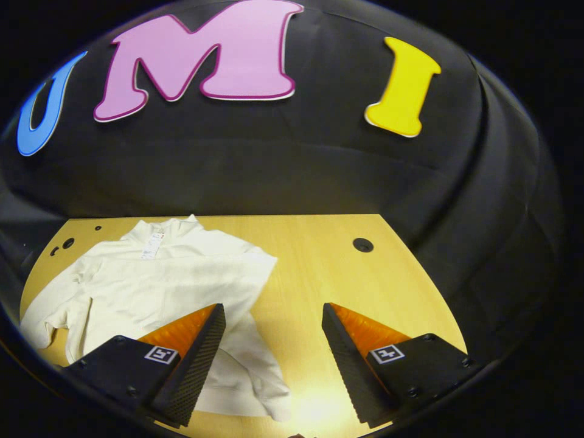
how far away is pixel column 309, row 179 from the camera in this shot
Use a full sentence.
The z-distance from the camera to pixel column 309, row 179 is 43.6 cm.
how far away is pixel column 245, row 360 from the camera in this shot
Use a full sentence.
The z-distance from the camera to pixel column 245, row 360 is 19.5 cm.
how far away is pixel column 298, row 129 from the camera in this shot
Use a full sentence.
The z-distance from the camera to pixel column 298, row 129 is 33.0 cm.
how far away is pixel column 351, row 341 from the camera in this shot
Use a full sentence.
The z-distance from the camera to pixel column 351, row 341 is 8.6 cm.
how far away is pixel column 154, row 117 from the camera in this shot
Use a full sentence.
The z-distance from the camera to pixel column 154, row 117 is 22.8 cm.
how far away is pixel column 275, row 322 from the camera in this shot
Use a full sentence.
The z-distance from the camera to pixel column 275, row 322 is 26.4 cm.
